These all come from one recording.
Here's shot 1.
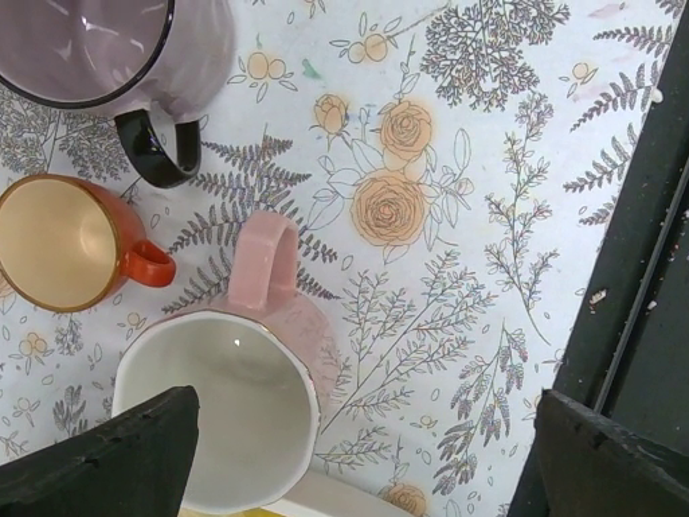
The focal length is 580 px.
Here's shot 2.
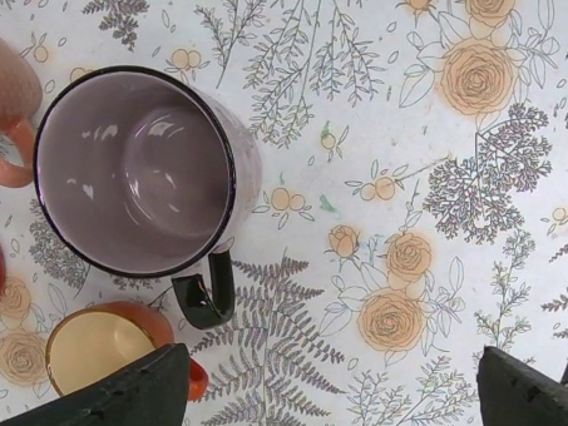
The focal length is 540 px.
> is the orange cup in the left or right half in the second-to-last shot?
left
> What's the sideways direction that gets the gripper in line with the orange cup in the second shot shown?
left
